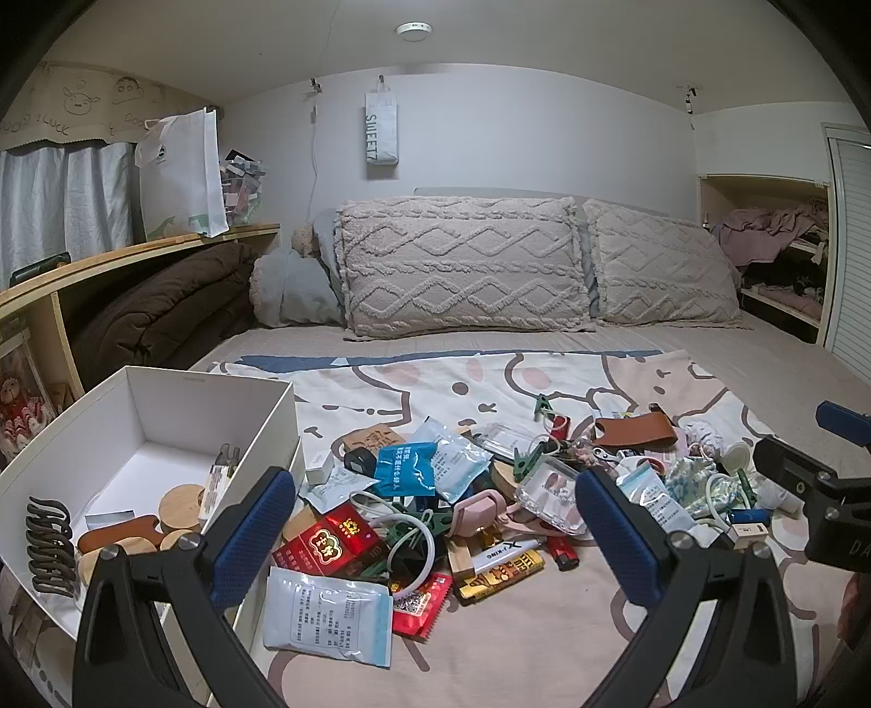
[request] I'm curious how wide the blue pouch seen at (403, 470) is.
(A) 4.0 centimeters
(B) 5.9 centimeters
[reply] (B) 5.9 centimeters
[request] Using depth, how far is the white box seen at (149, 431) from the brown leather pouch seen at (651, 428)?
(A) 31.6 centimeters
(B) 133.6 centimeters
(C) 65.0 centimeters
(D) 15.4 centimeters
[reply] (C) 65.0 centimeters
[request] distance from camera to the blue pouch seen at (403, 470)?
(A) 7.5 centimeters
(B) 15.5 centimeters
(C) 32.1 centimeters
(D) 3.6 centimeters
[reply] (C) 32.1 centimeters
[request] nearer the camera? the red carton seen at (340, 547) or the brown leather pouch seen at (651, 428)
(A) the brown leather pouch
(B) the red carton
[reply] (B) the red carton
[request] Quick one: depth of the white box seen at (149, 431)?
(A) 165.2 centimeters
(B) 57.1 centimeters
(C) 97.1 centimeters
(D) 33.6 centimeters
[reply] (D) 33.6 centimeters
